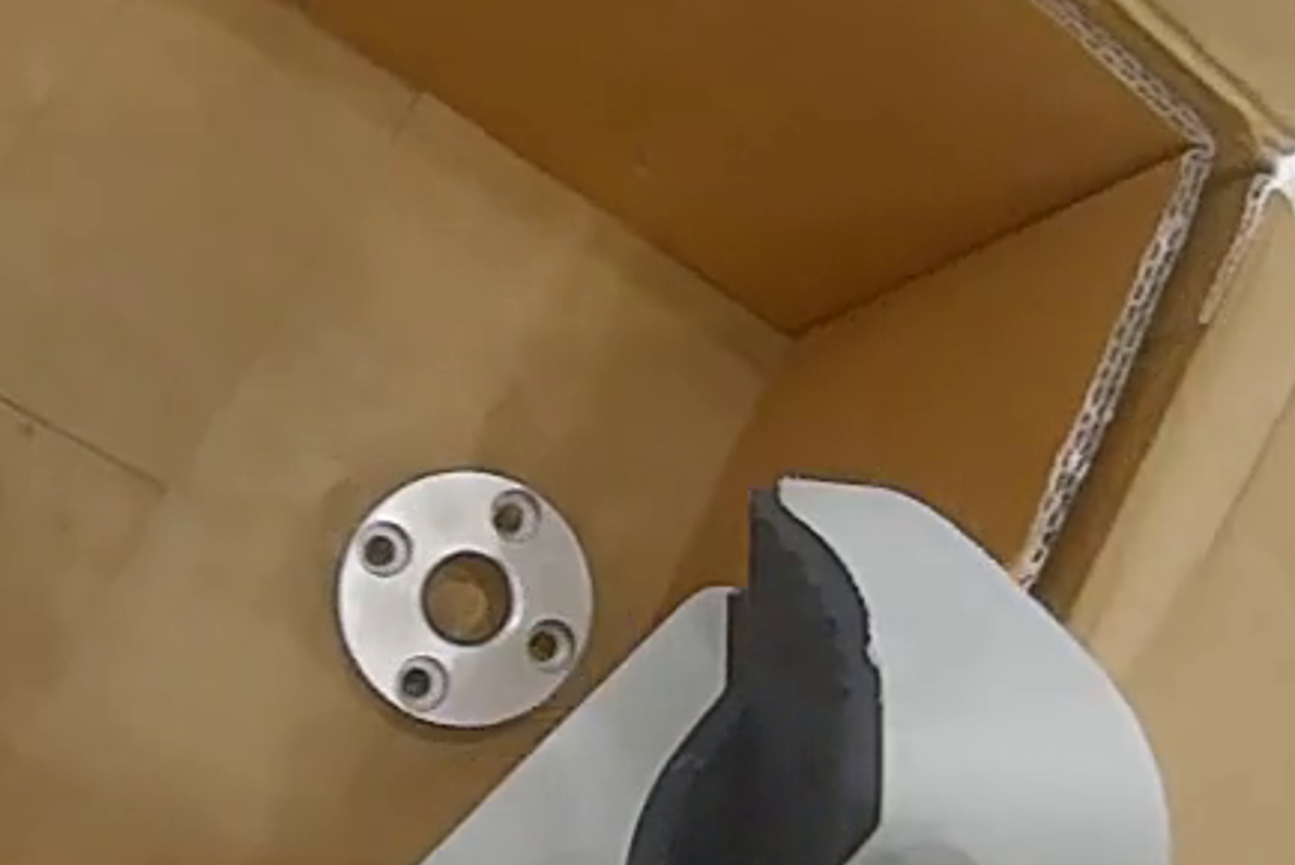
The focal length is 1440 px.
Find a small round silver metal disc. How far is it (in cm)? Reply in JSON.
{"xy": [468, 588], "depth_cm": 33.6}
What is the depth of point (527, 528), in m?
0.334
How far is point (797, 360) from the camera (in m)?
0.361
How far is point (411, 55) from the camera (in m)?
0.323
